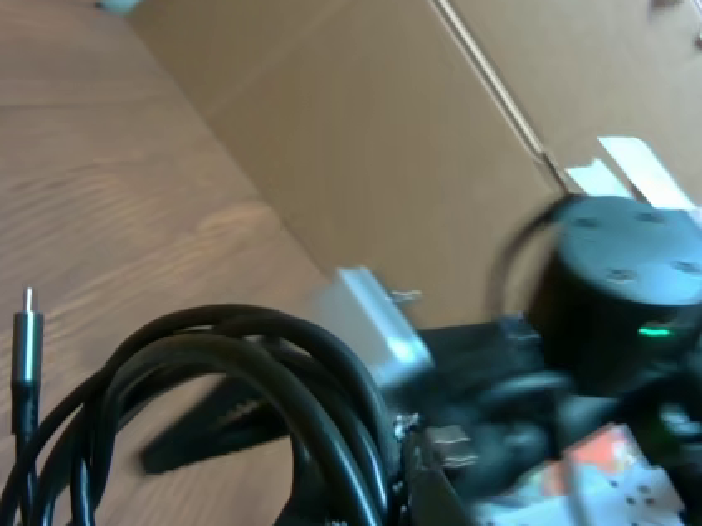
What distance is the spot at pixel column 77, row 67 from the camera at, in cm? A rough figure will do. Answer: 73 cm
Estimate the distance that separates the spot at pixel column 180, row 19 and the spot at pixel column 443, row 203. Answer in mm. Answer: 536 mm
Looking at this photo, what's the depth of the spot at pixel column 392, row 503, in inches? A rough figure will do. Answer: 3 in
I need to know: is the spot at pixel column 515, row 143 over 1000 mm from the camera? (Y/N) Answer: N
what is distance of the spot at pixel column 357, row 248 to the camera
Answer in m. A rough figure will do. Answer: 0.97 m
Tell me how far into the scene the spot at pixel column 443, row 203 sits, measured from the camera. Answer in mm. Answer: 914 mm
